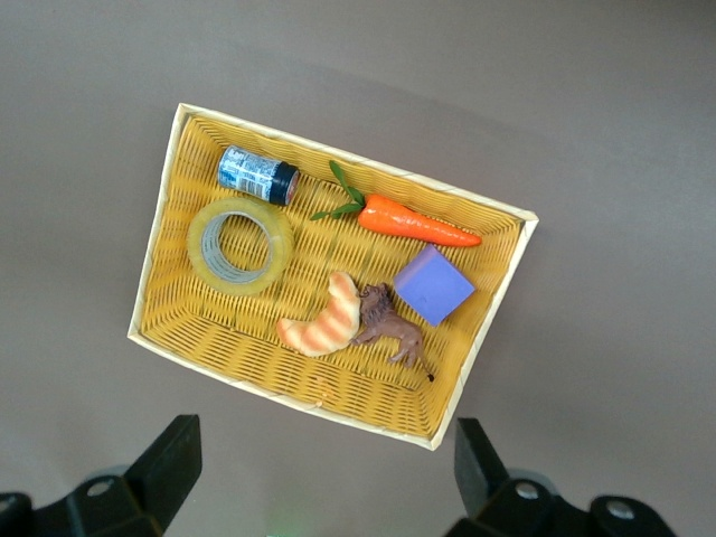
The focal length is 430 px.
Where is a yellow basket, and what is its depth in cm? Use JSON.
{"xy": [213, 332], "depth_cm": 54.5}
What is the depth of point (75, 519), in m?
0.095
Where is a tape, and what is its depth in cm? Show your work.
Position in the image: (215, 269)
Opposite edges: (188, 246), (292, 246)
Size in the image = 292 - 188 = 104 px
Actual size ~ 11.5 cm
Depth = focal length * actual size / size in the image = 430 * 11.5 / 104 = 47.5 cm
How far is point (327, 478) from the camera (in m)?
0.595
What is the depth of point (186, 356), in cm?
50.8
